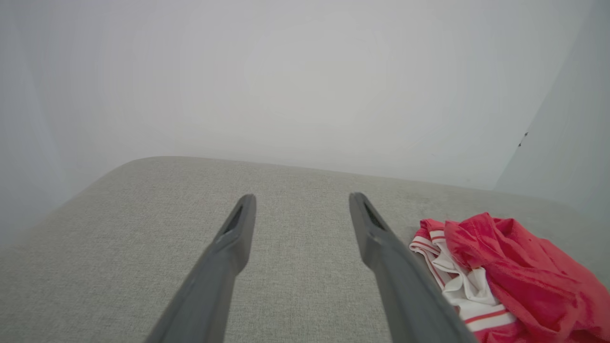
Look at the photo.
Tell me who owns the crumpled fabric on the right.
The photo can't show who owns it.
How far do you reckon the spot at <504, 271> is from the surface at <87, 203> (millimeters)?
516
The surface at <429, 223> — depth (millimeters)?
300
Camera distance of the surface at <489, 132> (millimeters)?
676
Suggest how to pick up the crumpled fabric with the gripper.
Pinch a raised fold and lift slowly.
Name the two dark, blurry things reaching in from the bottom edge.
The gripper's fingers
The surface at <244, 186> or the spot at <504, 271>, which one's closer?
spot at <504, 271>
